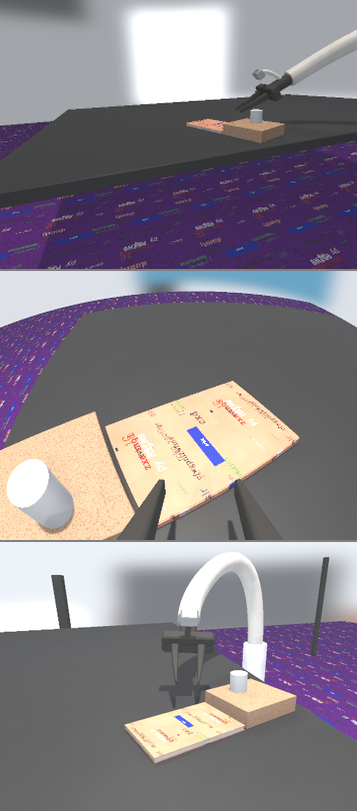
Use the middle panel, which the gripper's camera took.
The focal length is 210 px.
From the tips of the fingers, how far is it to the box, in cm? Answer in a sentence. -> That's about 8.7 cm.
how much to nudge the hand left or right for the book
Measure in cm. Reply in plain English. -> 0.2 cm to the left to line up with the book.
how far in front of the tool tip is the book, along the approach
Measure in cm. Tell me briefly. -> About 8.4 cm, forward only.
